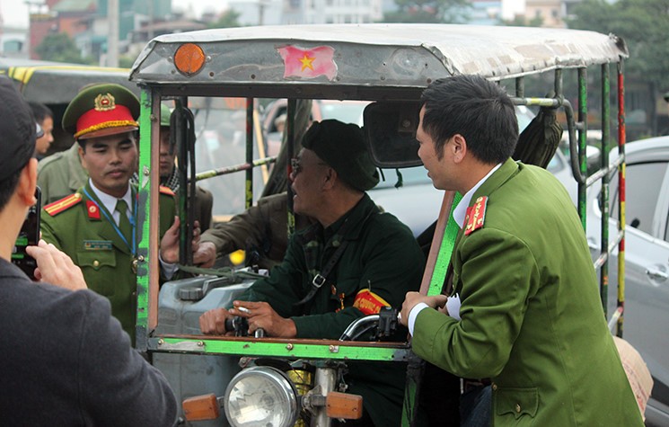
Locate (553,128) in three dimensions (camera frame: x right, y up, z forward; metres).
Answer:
(0.85, 0.33, 3.91)

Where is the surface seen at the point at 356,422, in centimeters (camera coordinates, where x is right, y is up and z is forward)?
(7, -69, 336)

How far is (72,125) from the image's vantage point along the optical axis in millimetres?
4547

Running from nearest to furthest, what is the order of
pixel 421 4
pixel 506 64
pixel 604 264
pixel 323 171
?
pixel 506 64 < pixel 323 171 < pixel 604 264 < pixel 421 4

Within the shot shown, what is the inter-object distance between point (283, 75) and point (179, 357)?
109 centimetres

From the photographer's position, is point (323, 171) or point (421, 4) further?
point (421, 4)

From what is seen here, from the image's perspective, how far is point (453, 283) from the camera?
10.1ft

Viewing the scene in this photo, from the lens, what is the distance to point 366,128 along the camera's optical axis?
4.04 m

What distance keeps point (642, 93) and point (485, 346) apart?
130 ft

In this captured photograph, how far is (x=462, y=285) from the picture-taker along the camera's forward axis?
9.43 feet

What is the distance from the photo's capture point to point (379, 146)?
406 cm

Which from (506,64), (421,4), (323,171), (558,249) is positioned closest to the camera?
(558,249)

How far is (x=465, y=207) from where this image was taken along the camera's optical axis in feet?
9.55

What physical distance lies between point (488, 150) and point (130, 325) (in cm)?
210

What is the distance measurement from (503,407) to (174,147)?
1.96m

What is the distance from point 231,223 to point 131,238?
0.80 metres

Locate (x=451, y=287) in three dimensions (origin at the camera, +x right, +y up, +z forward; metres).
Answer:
(0.39, -0.25, 3.37)

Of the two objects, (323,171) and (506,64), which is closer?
(506,64)

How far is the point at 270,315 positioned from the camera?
3371 mm

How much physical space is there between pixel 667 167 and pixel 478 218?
422 cm

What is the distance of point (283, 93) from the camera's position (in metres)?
3.90

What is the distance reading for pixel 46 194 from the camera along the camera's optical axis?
784cm

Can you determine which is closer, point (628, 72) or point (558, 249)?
point (558, 249)
